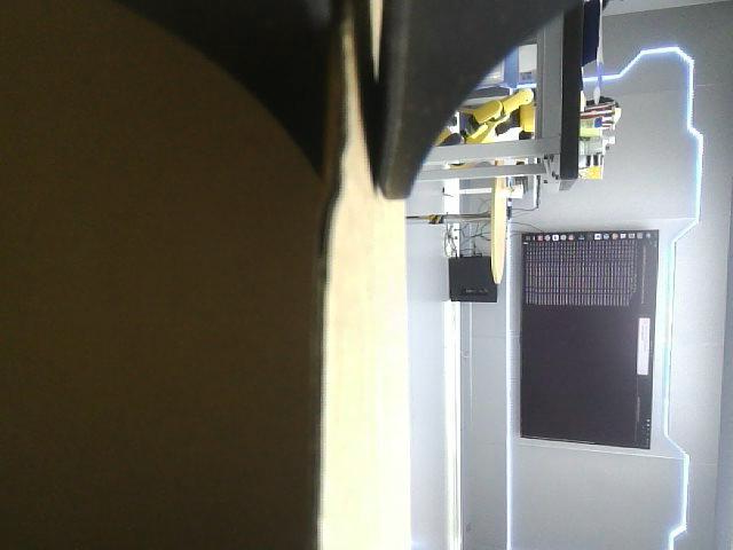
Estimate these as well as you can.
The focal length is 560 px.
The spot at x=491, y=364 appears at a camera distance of 3.83 m.
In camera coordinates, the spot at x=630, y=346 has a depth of 3.53 m.
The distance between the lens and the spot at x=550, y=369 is 3.69 m.
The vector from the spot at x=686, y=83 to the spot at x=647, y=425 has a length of 2.09 m.
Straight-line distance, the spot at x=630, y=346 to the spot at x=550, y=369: 0.50 m.
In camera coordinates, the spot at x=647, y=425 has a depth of 3.52 m.
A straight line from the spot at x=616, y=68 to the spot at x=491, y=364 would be 2.02 m long.
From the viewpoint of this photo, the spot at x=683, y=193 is 3.45 m away.
